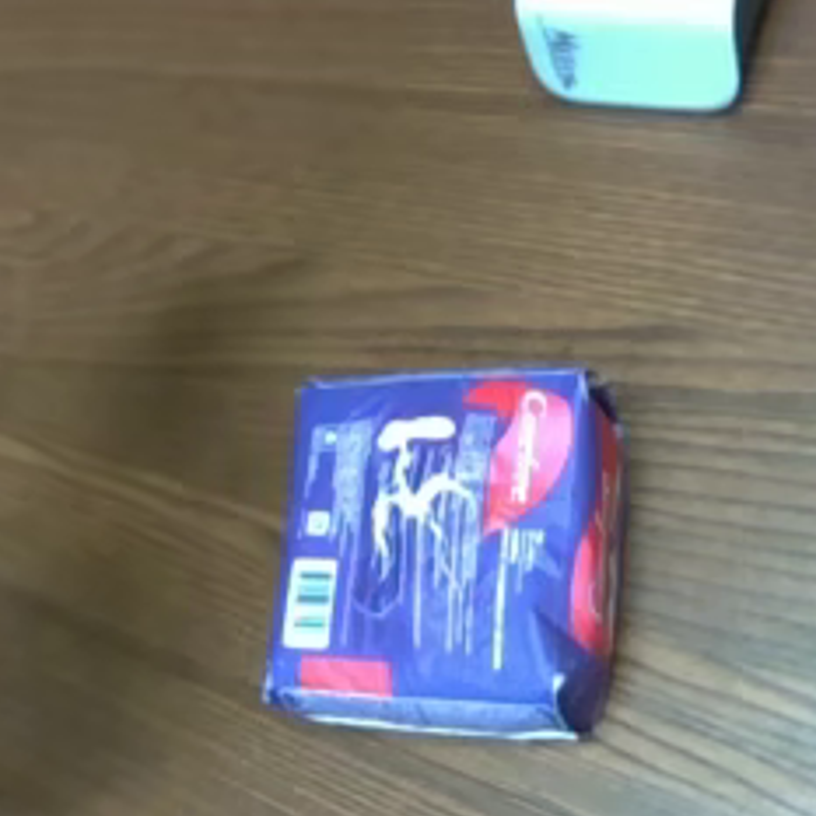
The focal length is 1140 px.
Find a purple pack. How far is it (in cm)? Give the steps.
Position in the image: (457, 467)
Edge pixels: (435, 728), (461, 372)
Size in the image = √((461 − 435)² + (728 − 372)²) = 357 px
True size ≈ 13.0 cm
Distance from the camera = focal length × true size ÷ size in the image = 1140 × 13.0 ÷ 357 = 41.5 cm
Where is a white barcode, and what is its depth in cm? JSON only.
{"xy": [309, 611], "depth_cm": 42.3}
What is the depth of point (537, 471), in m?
0.396
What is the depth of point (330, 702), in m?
0.420
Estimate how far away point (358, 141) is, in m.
0.539
